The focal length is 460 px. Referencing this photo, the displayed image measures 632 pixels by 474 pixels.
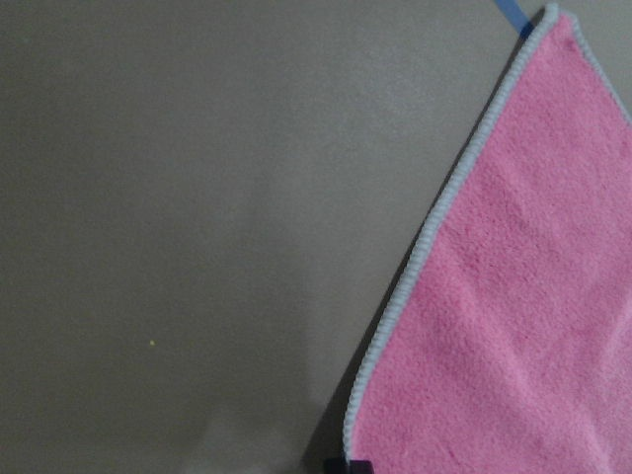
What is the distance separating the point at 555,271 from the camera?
0.22 m

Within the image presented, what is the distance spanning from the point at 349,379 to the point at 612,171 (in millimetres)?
188

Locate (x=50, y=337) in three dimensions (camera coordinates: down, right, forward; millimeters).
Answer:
(26, -71, 123)

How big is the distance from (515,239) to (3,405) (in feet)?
0.65

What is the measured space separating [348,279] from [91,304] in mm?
84

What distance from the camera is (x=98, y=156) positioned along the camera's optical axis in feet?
0.42

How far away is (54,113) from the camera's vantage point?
122 millimetres

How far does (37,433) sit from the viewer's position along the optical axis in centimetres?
12.2

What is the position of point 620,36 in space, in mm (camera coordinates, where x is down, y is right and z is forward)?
(-110, 164, 246)

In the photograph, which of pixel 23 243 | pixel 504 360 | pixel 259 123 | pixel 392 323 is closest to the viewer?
pixel 23 243

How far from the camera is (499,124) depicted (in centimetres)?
20.1

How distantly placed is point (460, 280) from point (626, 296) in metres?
0.13

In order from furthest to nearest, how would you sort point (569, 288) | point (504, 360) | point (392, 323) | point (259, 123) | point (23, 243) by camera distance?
point (569, 288) > point (504, 360) > point (392, 323) > point (259, 123) > point (23, 243)

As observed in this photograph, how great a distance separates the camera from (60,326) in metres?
0.12

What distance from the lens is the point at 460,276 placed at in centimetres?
19.1

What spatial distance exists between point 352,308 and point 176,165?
0.260 feet

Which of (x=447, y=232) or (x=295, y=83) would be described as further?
(x=447, y=232)

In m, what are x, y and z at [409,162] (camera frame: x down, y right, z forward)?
(-0.030, 0.037, 0.179)

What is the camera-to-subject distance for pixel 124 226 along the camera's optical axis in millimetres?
131

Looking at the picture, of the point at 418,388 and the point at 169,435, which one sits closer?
the point at 169,435

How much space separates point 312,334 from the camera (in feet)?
0.53

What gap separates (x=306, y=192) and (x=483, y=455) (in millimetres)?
138
